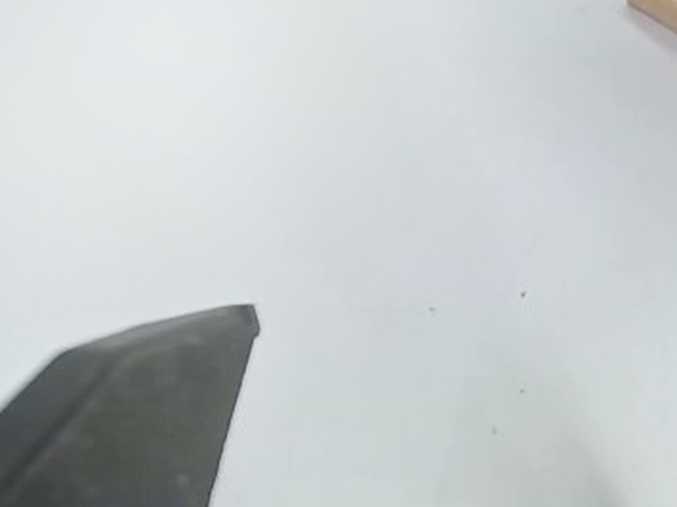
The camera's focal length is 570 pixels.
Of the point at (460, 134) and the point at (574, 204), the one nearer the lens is the point at (574, 204).
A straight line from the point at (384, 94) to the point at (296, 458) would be 145 mm long.
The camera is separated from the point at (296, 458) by 149 mm.
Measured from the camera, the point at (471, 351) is 155 mm away.
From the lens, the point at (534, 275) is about 164 mm away.
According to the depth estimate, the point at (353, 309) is 173 mm from the camera.
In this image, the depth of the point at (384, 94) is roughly 232 mm.
